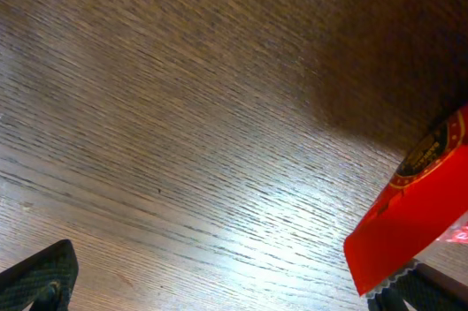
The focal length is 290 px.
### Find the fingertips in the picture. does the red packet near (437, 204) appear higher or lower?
higher

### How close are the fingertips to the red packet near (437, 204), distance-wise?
approximately 0.06 m

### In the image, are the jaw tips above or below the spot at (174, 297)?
above

